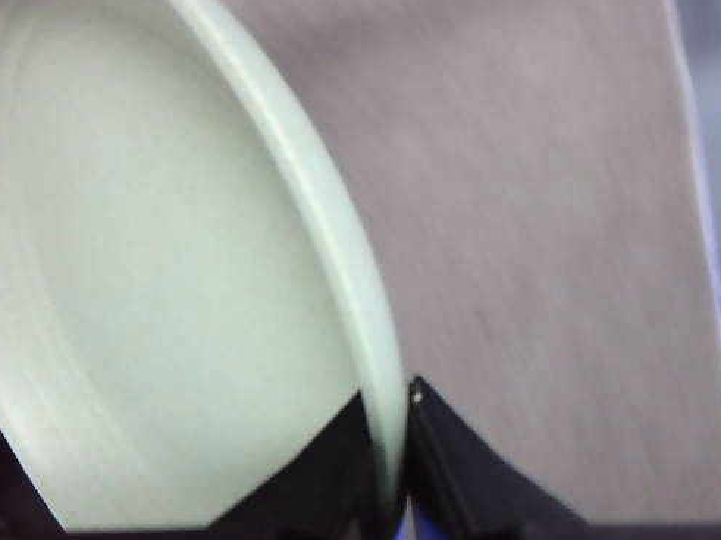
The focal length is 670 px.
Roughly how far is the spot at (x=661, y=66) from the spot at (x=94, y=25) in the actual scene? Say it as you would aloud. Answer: thirty-eight centimetres
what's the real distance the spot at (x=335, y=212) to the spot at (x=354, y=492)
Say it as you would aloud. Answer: four centimetres
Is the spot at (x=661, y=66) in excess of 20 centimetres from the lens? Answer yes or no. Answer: yes
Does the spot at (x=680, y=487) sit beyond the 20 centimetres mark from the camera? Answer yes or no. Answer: yes
